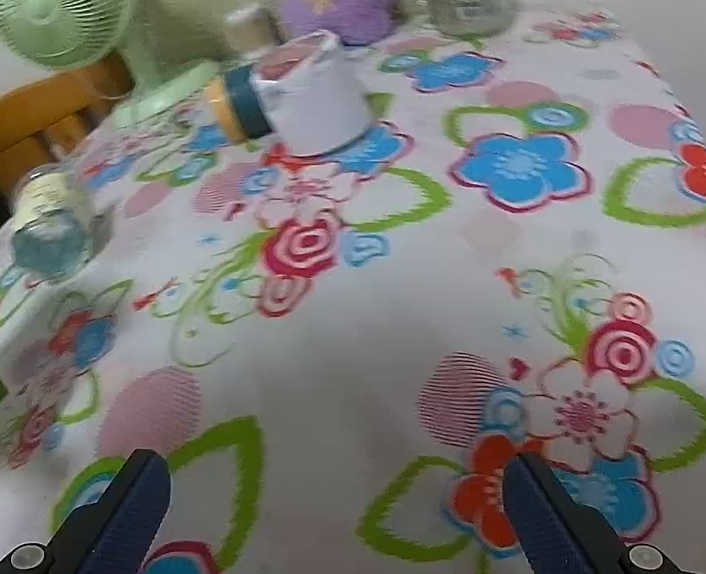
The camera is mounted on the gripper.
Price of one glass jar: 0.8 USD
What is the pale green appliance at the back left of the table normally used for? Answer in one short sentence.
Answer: It is used to blow air and keep people cool.
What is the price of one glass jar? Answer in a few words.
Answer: 0.8 USD
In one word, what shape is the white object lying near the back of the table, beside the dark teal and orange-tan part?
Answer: Cylindrical
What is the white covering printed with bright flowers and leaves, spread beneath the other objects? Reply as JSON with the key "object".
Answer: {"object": "tablecloth"}
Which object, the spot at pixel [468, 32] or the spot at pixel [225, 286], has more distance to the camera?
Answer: the spot at pixel [468, 32]
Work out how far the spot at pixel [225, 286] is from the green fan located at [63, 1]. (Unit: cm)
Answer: around 45.3 cm
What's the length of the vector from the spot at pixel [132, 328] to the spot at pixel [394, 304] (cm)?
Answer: around 14.8 cm
